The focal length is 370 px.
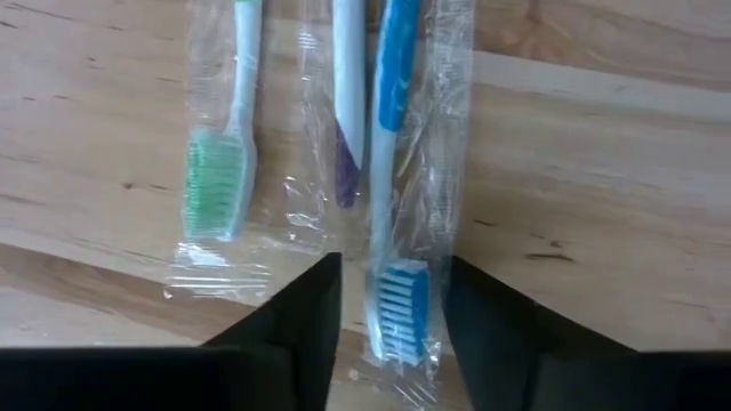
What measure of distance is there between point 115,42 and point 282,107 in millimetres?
56

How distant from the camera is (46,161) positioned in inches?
4.74

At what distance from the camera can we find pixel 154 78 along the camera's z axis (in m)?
0.110

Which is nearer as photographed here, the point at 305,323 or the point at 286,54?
the point at 305,323

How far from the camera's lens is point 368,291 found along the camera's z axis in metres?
0.100

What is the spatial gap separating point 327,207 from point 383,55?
44 millimetres

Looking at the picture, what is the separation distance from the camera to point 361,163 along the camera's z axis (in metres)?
0.100

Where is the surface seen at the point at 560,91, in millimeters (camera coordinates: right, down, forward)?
(49, -30, 94)

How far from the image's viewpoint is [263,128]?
10.7 centimetres

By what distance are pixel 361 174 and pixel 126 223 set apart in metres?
0.081

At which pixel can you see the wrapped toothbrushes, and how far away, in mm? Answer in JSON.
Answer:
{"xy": [388, 160], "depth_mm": 98}

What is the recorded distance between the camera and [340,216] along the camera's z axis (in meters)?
0.108

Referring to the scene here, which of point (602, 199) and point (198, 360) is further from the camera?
point (602, 199)

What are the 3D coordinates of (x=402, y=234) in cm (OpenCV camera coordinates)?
(0.9, 0.7, 10.0)

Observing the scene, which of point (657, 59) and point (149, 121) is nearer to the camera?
point (657, 59)

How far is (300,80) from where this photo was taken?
0.102 metres

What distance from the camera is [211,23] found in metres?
0.104

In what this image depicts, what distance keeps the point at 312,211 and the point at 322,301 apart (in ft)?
0.133

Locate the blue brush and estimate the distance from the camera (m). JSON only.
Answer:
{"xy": [399, 314], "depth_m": 0.095}
